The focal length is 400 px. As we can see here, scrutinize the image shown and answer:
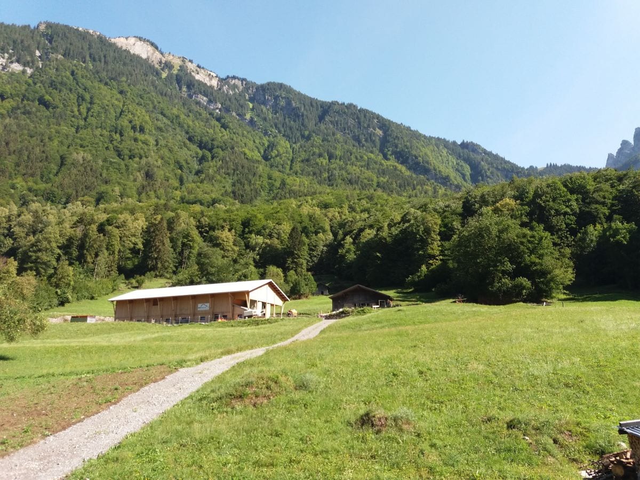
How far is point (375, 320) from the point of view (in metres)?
39.1

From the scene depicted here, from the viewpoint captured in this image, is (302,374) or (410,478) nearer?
(410,478)

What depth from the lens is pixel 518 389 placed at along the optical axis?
14.4 metres

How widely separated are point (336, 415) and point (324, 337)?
17805 mm

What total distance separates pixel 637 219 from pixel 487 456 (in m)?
87.9

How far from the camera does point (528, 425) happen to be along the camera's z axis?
1113 cm

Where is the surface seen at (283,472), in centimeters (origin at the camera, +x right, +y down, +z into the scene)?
(-85, 542, 924)

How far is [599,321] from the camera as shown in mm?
26531

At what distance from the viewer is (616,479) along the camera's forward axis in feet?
28.4

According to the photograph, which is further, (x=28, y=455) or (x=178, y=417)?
(x=178, y=417)

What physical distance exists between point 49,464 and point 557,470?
1277 centimetres

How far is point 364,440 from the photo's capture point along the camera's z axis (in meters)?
10.9

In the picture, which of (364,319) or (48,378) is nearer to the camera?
(48,378)

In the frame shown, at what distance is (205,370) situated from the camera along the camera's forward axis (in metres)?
22.2

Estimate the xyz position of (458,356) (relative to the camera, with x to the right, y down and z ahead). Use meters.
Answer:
(6.75, 5.63, 19.23)

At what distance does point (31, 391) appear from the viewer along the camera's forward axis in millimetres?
19562

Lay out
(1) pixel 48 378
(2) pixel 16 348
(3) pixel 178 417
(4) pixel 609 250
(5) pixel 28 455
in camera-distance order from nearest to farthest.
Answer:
(5) pixel 28 455 < (3) pixel 178 417 < (1) pixel 48 378 < (2) pixel 16 348 < (4) pixel 609 250

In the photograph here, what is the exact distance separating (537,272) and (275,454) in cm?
5681

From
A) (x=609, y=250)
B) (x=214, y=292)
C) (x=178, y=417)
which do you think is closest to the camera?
(x=178, y=417)

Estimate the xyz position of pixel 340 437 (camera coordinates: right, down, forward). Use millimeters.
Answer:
(558, 5509, 11039)

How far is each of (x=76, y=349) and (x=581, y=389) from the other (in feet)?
116

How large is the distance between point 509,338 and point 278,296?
160 feet

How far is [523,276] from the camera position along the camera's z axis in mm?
58312
